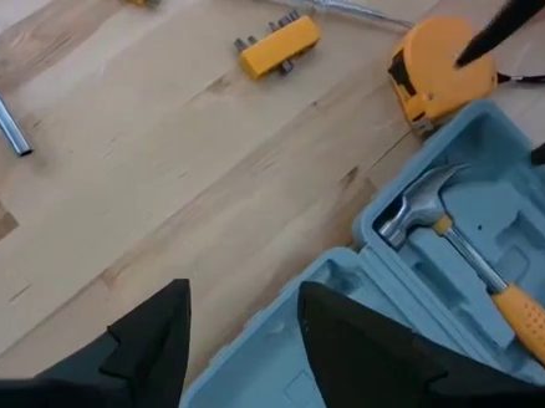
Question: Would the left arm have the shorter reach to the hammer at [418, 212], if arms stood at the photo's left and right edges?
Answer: no

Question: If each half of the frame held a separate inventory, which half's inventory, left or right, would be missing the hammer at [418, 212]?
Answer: left

